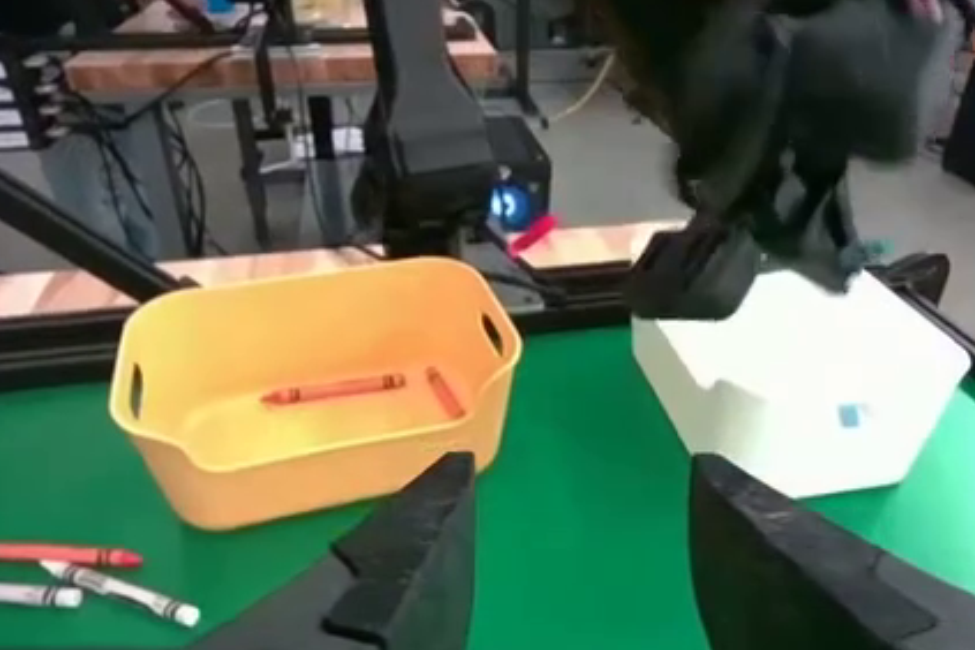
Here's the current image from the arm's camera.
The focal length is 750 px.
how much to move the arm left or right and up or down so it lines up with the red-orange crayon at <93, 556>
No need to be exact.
left by 23 centimeters; down by 16 centimeters
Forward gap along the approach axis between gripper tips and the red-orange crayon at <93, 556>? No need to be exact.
about 22 centimeters
